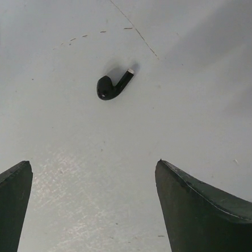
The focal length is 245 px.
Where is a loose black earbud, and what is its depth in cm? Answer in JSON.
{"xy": [109, 92], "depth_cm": 18.5}
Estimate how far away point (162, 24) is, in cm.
16.3
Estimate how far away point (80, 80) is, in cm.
20.2
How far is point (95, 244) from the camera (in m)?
0.258
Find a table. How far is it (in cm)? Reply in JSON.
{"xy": [226, 91], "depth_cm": 15.9}
